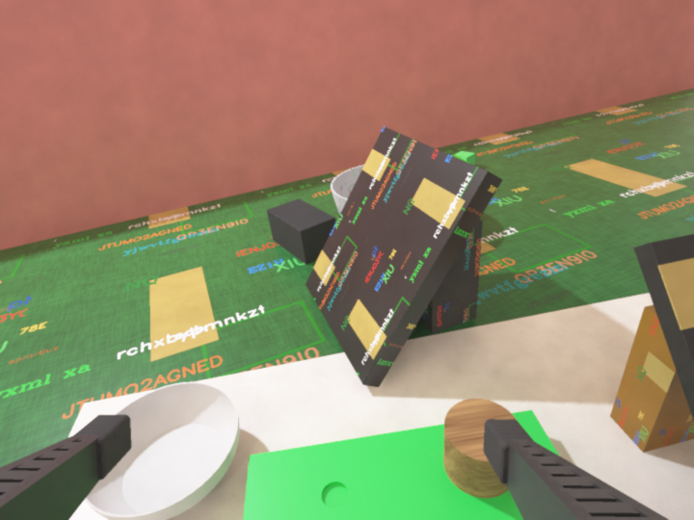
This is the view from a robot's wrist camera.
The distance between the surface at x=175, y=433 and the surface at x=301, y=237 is 267 millimetres.
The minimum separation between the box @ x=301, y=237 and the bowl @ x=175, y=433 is 236 millimetres.
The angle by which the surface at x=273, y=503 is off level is 0 degrees.
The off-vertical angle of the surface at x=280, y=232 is 0 degrees.
